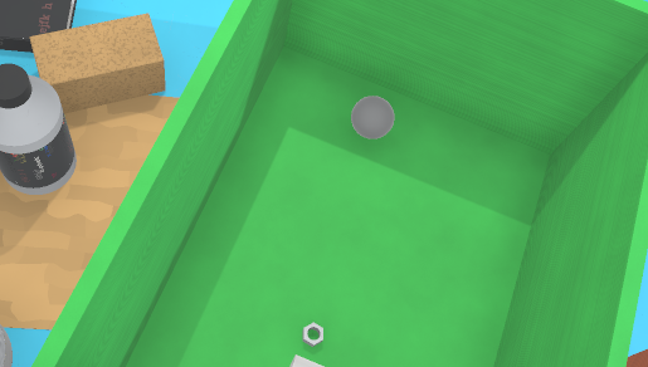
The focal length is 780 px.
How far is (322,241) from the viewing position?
68.3cm

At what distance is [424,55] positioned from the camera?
2.273 ft

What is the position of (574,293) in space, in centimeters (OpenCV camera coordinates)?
(17.3, 7.6, 54.4)

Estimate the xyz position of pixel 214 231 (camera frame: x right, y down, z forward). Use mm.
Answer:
(-94, 41, 672)

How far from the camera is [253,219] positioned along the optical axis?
682 mm

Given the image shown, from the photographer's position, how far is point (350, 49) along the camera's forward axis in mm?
724

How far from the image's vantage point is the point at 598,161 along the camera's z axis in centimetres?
60.5

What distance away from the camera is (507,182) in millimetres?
736

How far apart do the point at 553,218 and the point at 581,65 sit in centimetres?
12.9

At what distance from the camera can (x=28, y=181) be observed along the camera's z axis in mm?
637

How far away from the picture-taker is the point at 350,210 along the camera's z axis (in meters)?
0.699

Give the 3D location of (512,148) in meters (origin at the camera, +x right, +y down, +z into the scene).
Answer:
(0.182, -0.033, 0.752)

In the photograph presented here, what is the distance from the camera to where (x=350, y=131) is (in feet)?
2.401
